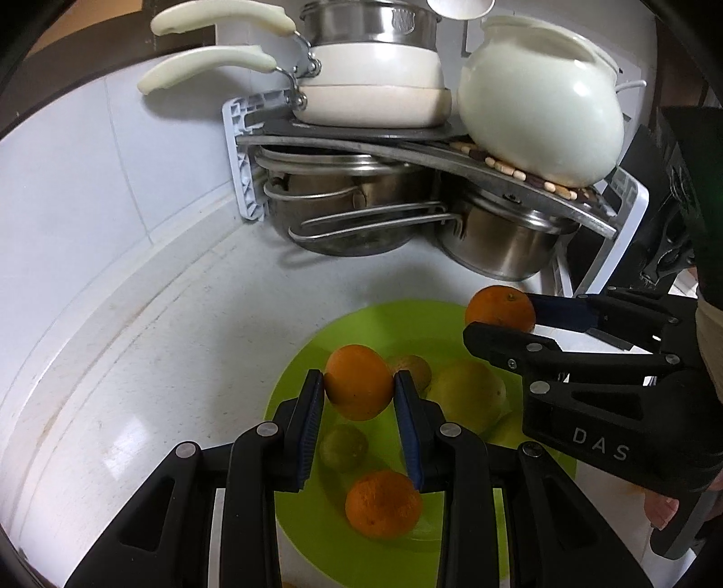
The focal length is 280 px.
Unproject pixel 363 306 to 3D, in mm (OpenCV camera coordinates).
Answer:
(4, 0, 252)

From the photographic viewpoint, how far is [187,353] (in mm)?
209

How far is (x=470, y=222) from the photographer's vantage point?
0.253m

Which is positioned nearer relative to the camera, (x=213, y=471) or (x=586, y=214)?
(x=213, y=471)

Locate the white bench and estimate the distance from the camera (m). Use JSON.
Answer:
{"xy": [135, 362], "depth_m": 0.196}

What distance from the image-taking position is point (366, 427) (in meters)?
0.172

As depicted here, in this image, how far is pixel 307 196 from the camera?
197 millimetres

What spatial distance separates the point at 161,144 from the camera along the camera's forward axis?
0.194 meters

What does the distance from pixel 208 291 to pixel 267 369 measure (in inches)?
4.81

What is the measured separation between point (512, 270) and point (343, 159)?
0.207 metres

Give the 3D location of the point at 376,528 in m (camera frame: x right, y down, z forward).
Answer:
(0.009, 0.110, 0.106)

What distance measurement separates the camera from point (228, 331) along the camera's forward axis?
0.228 metres

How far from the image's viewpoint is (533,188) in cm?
16.3

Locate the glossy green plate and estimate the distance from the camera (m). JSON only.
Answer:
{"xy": [293, 380], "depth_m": 0.178}

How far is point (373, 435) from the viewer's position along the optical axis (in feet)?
0.552

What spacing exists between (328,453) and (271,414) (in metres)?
0.046

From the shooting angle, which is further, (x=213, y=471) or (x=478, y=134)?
(x=478, y=134)

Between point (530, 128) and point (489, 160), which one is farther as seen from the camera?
point (489, 160)

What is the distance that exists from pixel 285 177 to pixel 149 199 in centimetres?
15.2
